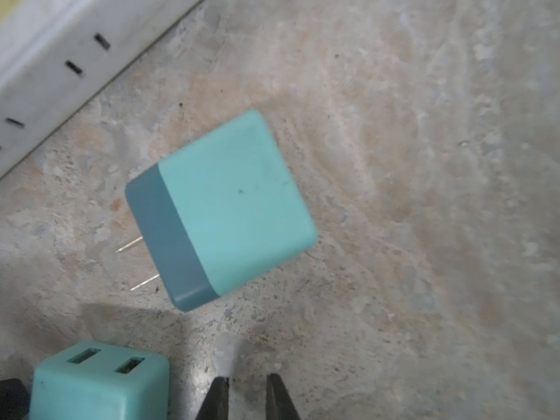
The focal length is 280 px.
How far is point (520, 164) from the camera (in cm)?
9.0
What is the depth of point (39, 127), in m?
0.11
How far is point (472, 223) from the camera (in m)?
0.09
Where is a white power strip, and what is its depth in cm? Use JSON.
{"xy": [68, 37], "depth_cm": 8.9}
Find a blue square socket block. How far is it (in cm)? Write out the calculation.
Location: (218, 208)
Edges: (147, 247), (291, 175)
Size in the image = sqrt((291 - 147)^2 + (247 - 175)^2) = 161 px
Physical size: about 4.8 cm
Distance from the camera = focal length * physical size / size in the image = 280 * 4.8 / 161 = 8.3 cm
